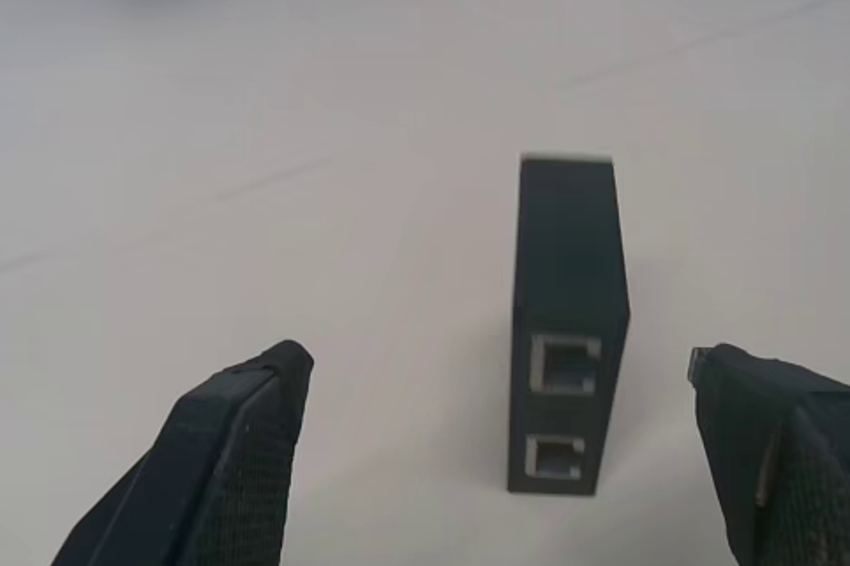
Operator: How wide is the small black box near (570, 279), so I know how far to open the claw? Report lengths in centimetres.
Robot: 1.8 centimetres.
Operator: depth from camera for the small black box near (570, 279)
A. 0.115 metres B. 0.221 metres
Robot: A.
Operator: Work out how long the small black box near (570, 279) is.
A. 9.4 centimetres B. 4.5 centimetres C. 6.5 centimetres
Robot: C.
